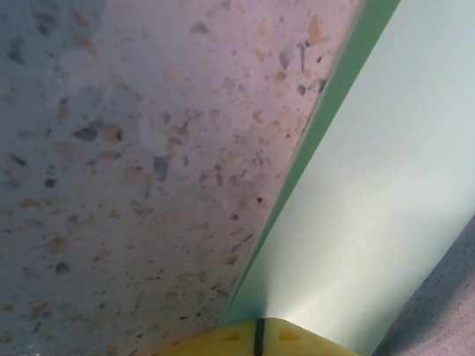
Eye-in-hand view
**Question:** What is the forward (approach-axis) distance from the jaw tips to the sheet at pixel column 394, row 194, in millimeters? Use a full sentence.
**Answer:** The approach depth from the fingertips to the sheet at pixel column 394, row 194 is about 22 millimeters.

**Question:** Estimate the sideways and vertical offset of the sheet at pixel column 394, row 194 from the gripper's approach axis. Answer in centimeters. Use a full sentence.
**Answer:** The alignment correction needed for the sheet at pixel column 394, row 194 in the gripper's frame is 3.9 centimeters right and 3.2 centimeters up.

